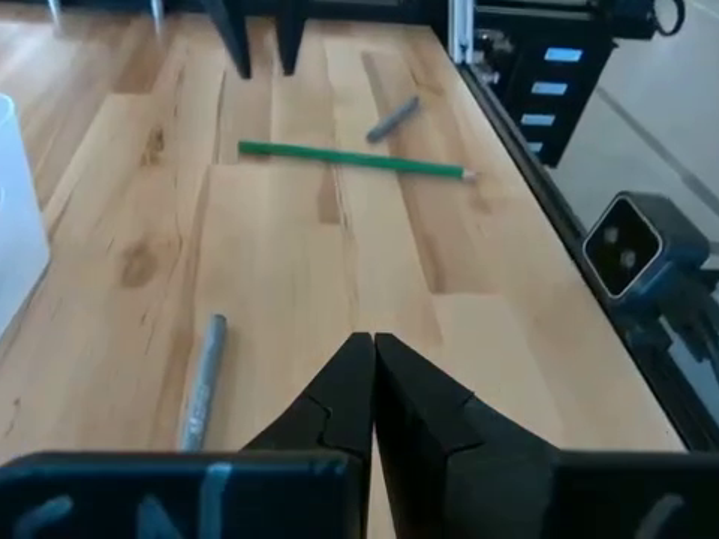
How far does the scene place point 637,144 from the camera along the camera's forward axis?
220.3cm

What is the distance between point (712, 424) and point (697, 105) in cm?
296.8

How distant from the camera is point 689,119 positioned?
2.440m

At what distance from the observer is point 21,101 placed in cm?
36.4

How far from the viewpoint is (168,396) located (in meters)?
0.204

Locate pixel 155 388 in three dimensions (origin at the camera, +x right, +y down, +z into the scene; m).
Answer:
(-0.089, 0.052, 0.206)

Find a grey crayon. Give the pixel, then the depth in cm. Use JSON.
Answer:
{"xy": [201, 396], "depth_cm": 20.2}

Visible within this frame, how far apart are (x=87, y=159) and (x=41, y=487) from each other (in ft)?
1.111

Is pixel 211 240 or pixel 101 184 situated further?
pixel 101 184

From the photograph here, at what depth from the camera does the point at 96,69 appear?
41.4 cm

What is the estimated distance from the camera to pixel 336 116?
1.300ft

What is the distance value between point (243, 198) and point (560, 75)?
0.496 m

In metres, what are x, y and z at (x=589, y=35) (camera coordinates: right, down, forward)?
(0.276, -0.283, 0.597)

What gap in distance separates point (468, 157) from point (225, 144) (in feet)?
0.592

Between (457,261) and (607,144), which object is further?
(607,144)

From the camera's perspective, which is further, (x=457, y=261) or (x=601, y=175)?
(x=601, y=175)

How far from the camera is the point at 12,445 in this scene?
180mm

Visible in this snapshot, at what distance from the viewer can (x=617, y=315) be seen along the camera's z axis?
26.3 centimetres
